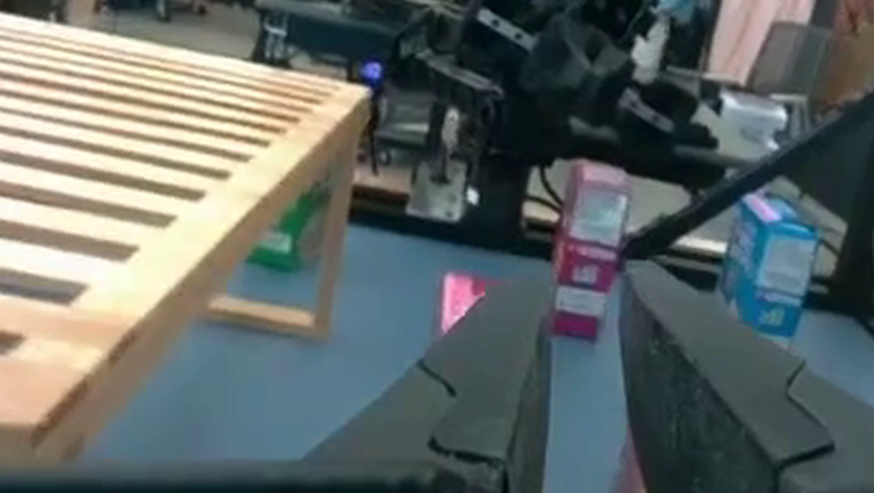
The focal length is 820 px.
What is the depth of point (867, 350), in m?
0.725
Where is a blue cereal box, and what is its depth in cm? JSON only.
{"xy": [771, 254], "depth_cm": 59.3}
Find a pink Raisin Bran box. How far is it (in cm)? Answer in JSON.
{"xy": [592, 228], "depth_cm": 60.8}
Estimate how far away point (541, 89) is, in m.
0.590
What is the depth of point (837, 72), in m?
5.070
